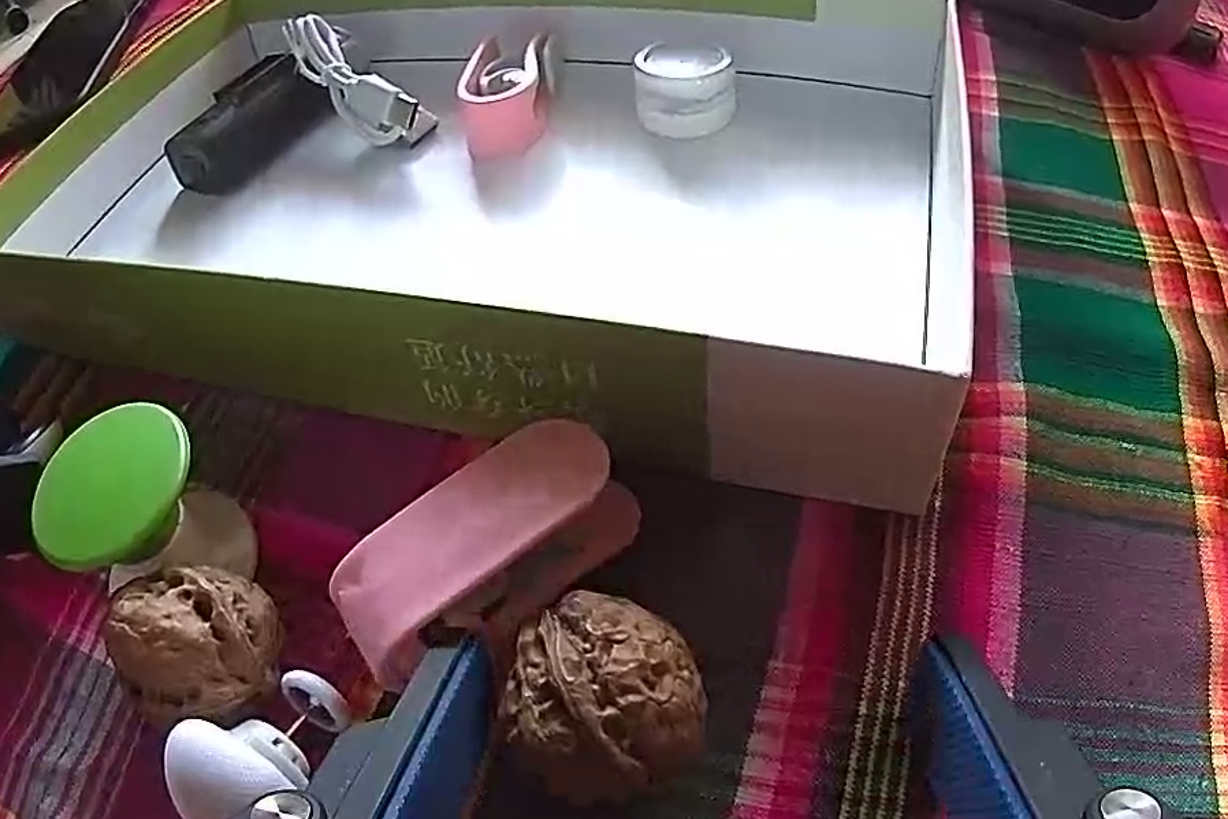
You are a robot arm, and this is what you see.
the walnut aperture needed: 3 cm
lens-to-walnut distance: 10 cm
